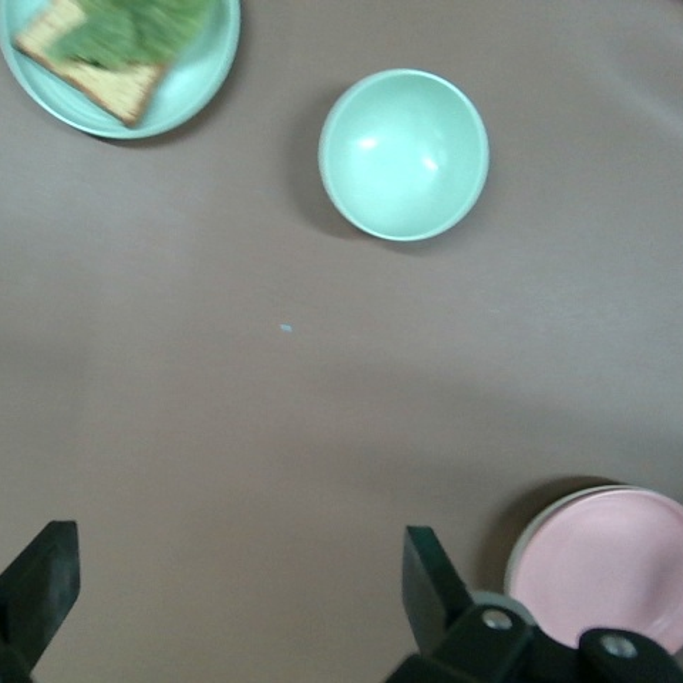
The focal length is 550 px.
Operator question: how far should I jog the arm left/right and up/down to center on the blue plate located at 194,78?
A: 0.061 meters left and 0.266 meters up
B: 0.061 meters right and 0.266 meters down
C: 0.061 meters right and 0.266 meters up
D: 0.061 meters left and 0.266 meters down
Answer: A
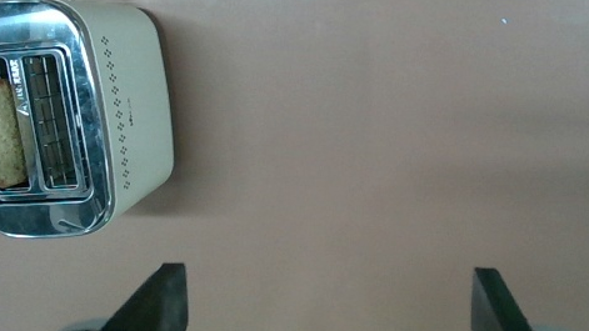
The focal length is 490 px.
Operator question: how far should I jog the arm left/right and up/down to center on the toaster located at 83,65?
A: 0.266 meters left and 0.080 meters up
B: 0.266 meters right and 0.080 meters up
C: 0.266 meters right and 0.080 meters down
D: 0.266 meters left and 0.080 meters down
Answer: A
